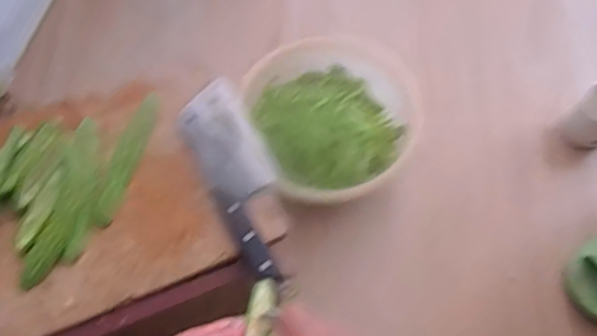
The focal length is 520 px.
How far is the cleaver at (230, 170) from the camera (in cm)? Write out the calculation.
Edge pixels: (194, 97), (283, 284)
Real size ≈ 25.3 cm
Apparent size = √((283 - 194)² + (284 - 97)²) = 207 px
Distance = focal length · real size / apparent size = 520 · 25.3 / 207 = 63.6 cm
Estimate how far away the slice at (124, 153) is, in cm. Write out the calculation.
Edge pixels: (152, 94), (93, 226)
Real size ≈ 18.2 cm
Apparent size = √((152 - 93)² + (226 - 94)²) = 145 px
Distance = focal length · real size / apparent size = 520 · 18.2 / 145 = 65.3 cm
